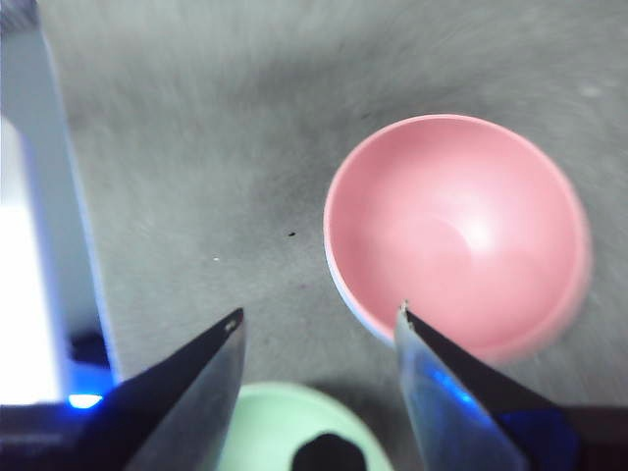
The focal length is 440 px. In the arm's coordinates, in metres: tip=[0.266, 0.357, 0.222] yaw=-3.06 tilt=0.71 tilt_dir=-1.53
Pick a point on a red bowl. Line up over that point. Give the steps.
Red bowl: at (461, 231)
Going straight down, the gripper lands at: (310, 360)
Error right in the picture: about 0.112 m
Error up in the picture: about 0.094 m
Picture right, in the arm's axes = (cos(yaw), sin(yaw)) = (cos(-3.06), sin(-3.06)) = (-0.997, -0.082)
Picture up, in the arm's axes = (-sin(yaw), cos(yaw)) = (0.082, -0.997)
Move = error right * picture right + error up * picture up = 0.112 * (-0.997, -0.082) + 0.094 * (0.082, -0.997) = (-0.104, -0.103) m
Target = tip + move = (0.266, 0.357) + (-0.104, -0.103) = (0.162, 0.254) m
Length of the move = sqrt((-0.104)^2 + (-0.103)^2) = 0.146 m
Lined up before moving (within 0.02 m)? 0.146 >= 0.02, so no
